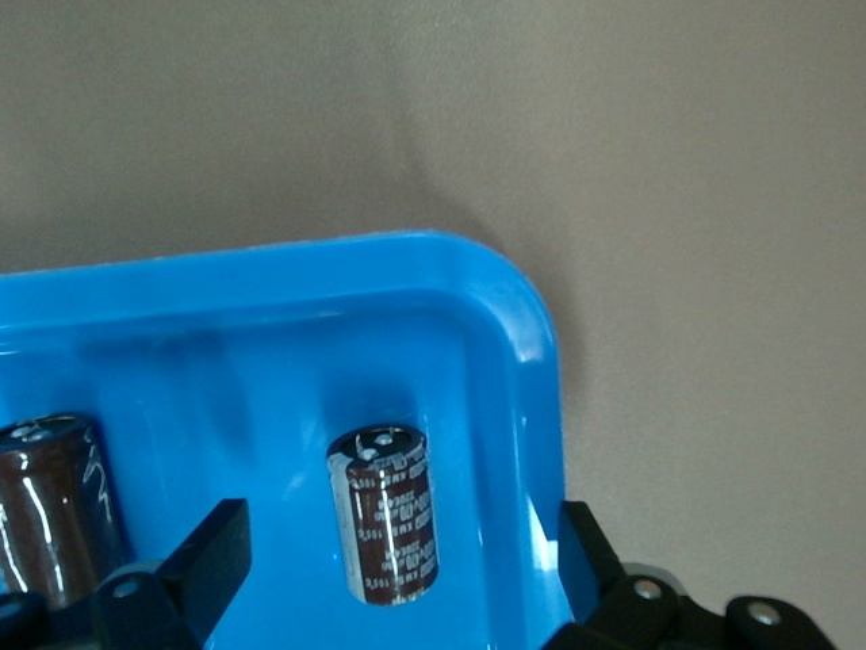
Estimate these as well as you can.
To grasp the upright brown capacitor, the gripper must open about 2.7 centimeters.
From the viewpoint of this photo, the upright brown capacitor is 14.6 centimeters away.
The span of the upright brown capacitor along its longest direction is 5.3 centimeters.
